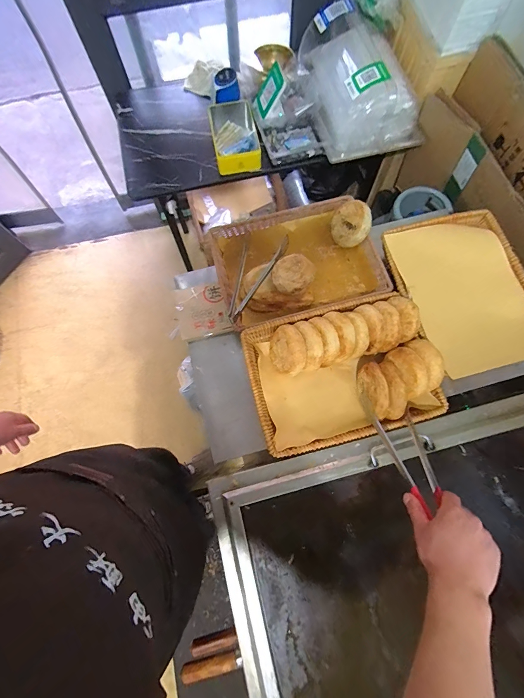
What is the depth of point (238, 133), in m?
1.025
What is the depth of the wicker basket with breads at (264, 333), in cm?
71.1
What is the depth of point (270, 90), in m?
1.001
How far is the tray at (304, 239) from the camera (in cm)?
82.2
